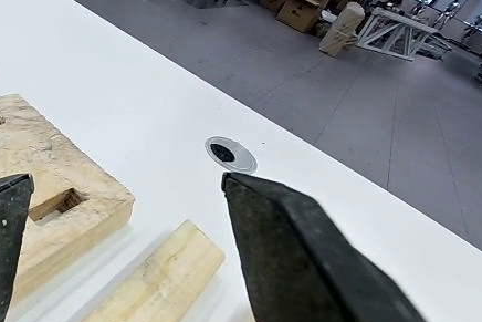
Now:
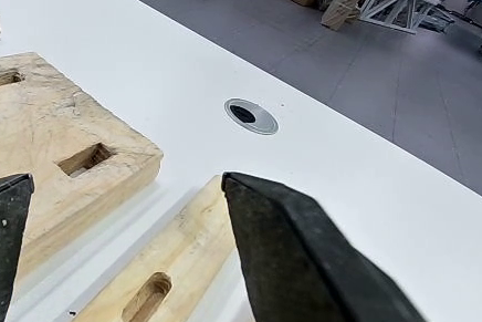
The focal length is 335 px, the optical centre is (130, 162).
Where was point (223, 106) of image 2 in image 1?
[204, 145]
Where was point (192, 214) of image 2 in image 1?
[158, 262]
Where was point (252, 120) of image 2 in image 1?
[232, 159]
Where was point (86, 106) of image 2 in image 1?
[63, 150]
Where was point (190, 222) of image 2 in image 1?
[154, 272]
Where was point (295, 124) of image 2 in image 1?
[276, 162]
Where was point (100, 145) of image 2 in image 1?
[72, 190]
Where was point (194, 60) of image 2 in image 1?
[179, 96]
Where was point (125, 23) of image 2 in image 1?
[114, 59]
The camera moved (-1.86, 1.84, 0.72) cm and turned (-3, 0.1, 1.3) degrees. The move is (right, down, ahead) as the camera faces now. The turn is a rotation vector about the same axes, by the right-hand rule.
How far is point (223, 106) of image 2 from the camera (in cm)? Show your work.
In image 1: (204, 145)
Lens distortion: small
Corrected for the turn = (204, 145) rotated by (3, -0.1, -1.3) degrees = (203, 126)
Shift in x = 203 - 223 = -20 px
Pixels from centre = 203 - 130 = 73 px
Depth = (focal length * move right - pixels from centre * move ahead) / shift = (335 * (-1.86) - 73 * 0.72) / (-20) = (-623.1 - 52.56) / (-20) = -675.66 / (-20) = 33.8 cm
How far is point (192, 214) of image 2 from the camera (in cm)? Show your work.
In image 1: (158, 262)
Lens distortion: small
Corrected for the turn = (158, 262) rotated by (3, -0.1, -1.3) degrees = (159, 243)
Shift in x = 159 - 192 = -33 px
Pixels from centre = 159 - 130 = 29 px
Depth = (focal length * move right - pixels from centre * move ahead) / shift = (335 * (-1.86) - 29 * 0.72) / (-33) = (-623.1 - 20.88) / (-33) = -643.98 / (-33) = 19.5 cm
